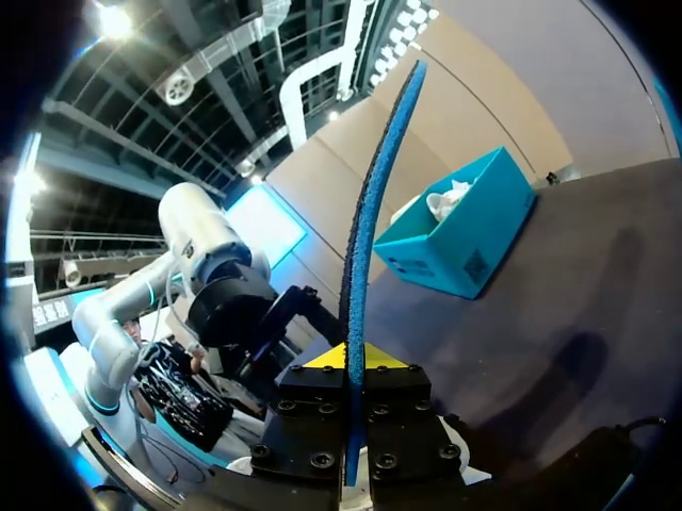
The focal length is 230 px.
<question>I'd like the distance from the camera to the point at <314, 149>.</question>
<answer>1.90 metres</answer>
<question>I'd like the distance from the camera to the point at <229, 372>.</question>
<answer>1.61 metres</answer>
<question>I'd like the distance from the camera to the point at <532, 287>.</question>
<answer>0.25 metres</answer>
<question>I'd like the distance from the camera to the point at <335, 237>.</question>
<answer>1.99 metres</answer>
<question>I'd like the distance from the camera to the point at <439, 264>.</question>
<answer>0.36 metres</answer>
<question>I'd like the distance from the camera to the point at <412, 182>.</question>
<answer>2.04 metres</answer>
